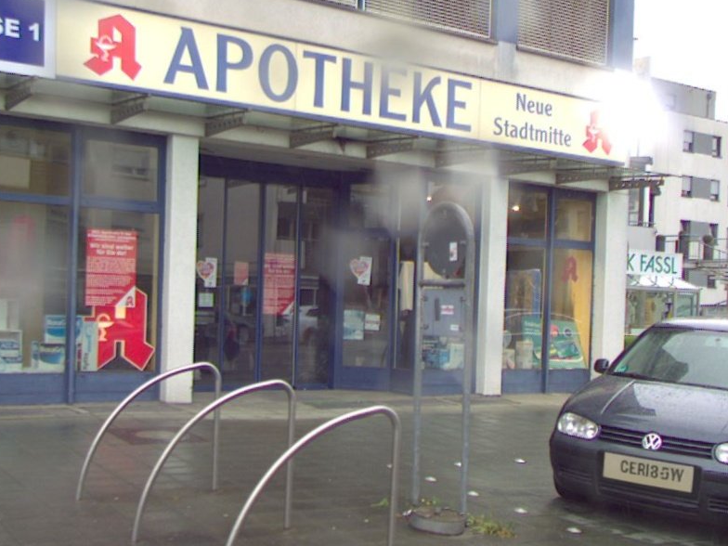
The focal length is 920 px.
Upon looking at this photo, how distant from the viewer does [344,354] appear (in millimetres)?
13411

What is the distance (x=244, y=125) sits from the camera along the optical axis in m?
11.0

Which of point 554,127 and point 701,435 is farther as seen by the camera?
point 554,127

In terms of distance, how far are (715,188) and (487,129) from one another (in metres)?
56.0

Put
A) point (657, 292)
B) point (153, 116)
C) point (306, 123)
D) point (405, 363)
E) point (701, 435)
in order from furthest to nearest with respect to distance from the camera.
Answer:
point (657, 292), point (405, 363), point (306, 123), point (153, 116), point (701, 435)

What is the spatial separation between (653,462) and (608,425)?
15.0 inches

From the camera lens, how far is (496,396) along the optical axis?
13096 millimetres

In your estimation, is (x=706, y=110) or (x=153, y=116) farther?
(x=706, y=110)

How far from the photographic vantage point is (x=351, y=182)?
13485 mm

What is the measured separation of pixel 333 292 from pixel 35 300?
423 cm

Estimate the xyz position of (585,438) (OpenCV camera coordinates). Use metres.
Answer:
(1.51, 1.11, 6.53)

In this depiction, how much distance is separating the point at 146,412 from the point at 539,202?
7.79m

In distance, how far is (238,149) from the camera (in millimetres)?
12107

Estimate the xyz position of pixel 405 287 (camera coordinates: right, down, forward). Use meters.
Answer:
(0.58, 0.21, 13.63)

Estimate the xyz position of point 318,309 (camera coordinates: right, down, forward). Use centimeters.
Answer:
(-86, 65, 1670)

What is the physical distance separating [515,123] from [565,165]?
125cm

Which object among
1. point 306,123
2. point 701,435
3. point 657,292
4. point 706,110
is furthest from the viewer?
point 706,110

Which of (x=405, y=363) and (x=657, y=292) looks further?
(x=657, y=292)

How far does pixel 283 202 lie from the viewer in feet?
57.9

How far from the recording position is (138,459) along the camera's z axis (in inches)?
282

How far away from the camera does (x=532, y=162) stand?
44.7 feet

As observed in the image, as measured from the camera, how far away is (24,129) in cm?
1041

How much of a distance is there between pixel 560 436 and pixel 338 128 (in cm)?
612
